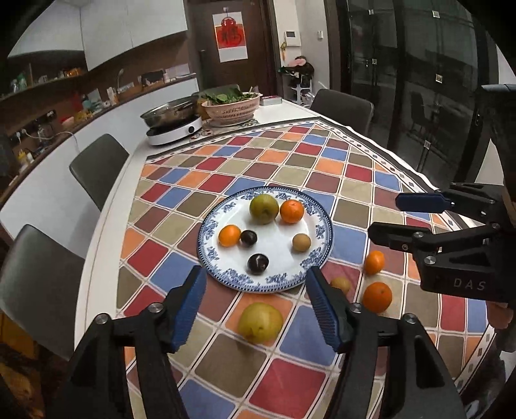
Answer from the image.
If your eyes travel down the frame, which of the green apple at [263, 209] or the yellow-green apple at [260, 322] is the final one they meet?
the yellow-green apple
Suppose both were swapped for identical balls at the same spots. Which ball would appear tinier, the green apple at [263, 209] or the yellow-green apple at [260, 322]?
the green apple
